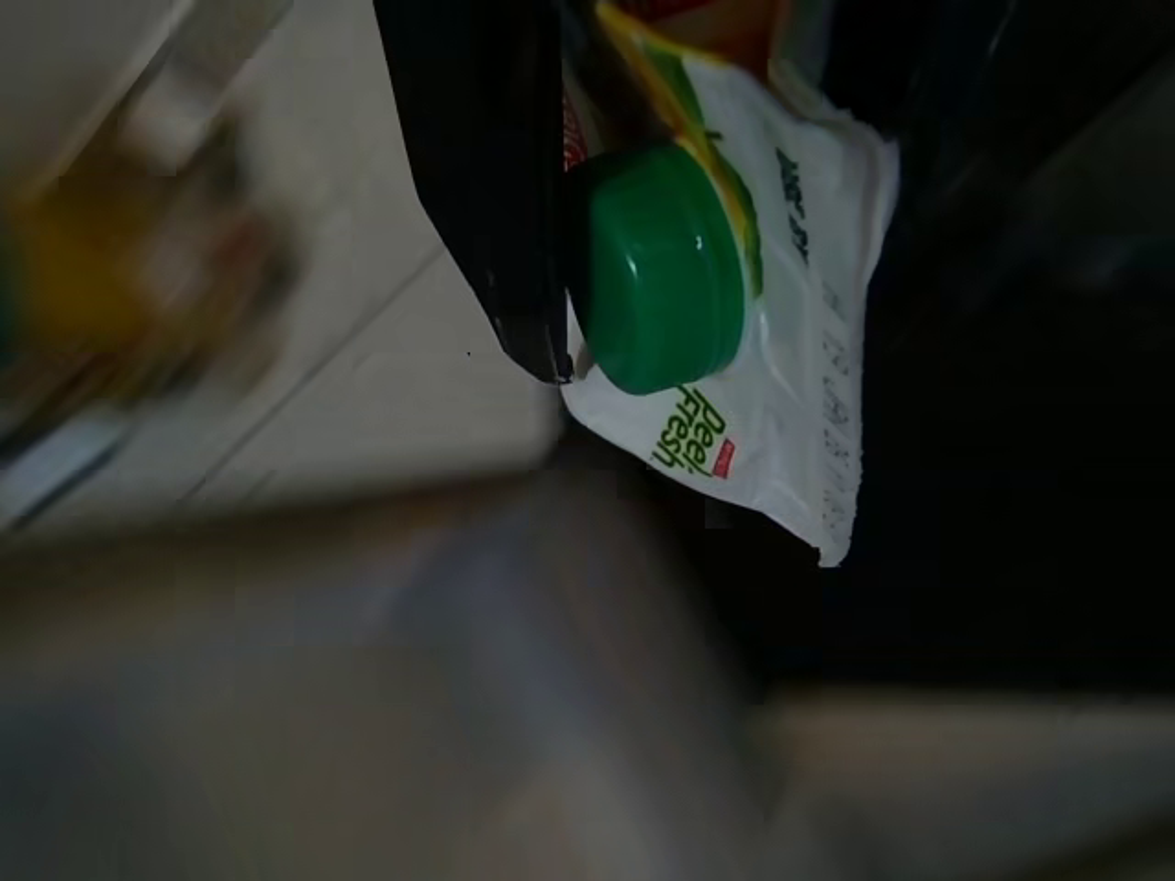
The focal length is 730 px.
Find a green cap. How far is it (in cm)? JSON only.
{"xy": [665, 268], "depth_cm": 7.0}
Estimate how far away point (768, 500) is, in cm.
11.2
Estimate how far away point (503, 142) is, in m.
0.069
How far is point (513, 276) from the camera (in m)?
0.078
